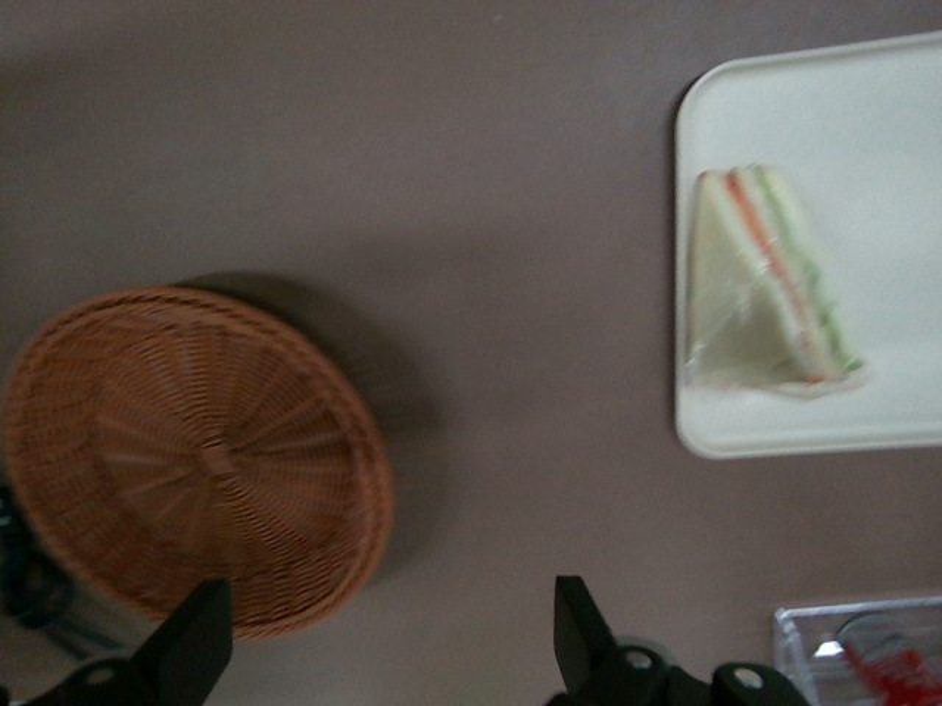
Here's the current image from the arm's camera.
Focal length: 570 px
estimated depth of the woven basket - 45.4 centimeters
the woven basket width (real) - 28.7 centimeters
